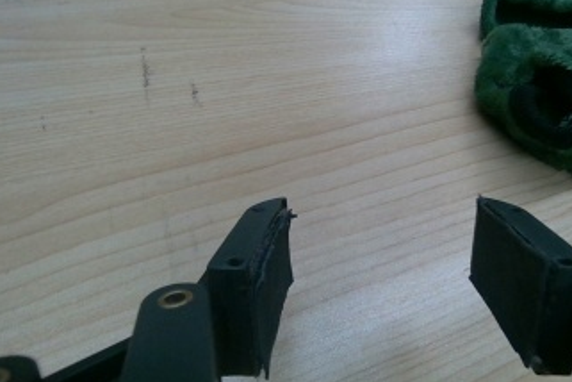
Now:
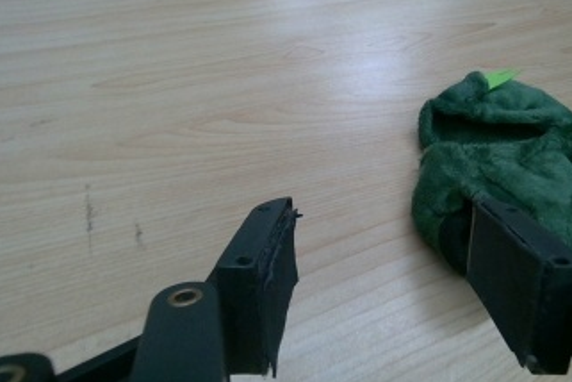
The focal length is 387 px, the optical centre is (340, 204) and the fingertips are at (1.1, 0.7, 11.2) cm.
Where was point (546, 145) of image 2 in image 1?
out of view
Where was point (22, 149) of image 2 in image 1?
[78, 12]
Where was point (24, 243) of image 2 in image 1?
[83, 92]
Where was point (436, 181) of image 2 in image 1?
[502, 58]
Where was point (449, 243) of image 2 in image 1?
[519, 110]
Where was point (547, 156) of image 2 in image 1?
out of view
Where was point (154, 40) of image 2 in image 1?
out of view
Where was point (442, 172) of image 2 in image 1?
[509, 51]
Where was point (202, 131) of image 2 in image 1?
[255, 9]
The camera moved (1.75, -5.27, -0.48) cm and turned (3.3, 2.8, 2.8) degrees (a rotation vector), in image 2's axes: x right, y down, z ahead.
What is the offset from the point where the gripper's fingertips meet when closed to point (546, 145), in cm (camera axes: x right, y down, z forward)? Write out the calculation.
Match in image 1: out of view, so can't triangulate
Depth ≈ 22.5 cm
Right of the camera = (x − centre x) × depth / focal length = (546 − 340) × 22.5 / 387 = 12.0 cm
Down from the camera = (y − centre y) × depth / focal length = (145 − 204) × 22.5 / 387 = -3.4 cm
From the fingertips = (right, down, depth) − fingertips = (12.0, -3.4, 22.5) − (1.1, 0.7, 11.2) = (10.9, -4.1, 11.3) cm
Between the fingers? no
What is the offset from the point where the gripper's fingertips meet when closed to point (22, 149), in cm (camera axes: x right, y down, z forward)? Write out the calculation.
Match in image 1: (78, 12)
Lens distortion: small
With the camera's turn undone = (78, 12) rotated by (-3.3, -2.8, -2.8) degrees = (48, 46)
Disparity in y = 46 − 149 = -103 px
Pixels from centre = 46 − 204 = -158 px
Depth = (focal length × move down − pixels from centre × move ahead) / disparity = (387 × (-5.27) − (-158) × (-0.48)) / (-103) = (-2039.49 − 75.84) / (-103) = -2115.33 / (-103) = 20.5 cm
Right of the camera ≈ -17.0 cm
Down from the camera ≈ -3.0 cm
From the fingertips = (right, down, depth) − fingertips = (-17.0, -3.0, 20.5) − (1.1, 0.7, 11.2) = (-18.1, -3.7, 9.3) cm
Between the fingers? no
